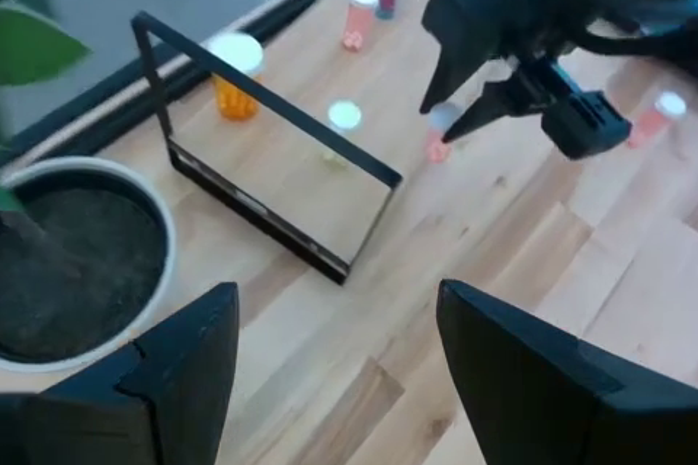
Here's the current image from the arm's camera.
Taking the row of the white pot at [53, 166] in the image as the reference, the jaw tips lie below it.
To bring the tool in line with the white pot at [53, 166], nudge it left.
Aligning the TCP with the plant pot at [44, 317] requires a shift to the left.
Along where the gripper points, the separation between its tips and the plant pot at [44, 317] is 0.14m.
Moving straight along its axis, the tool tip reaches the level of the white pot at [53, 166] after 0.19m.
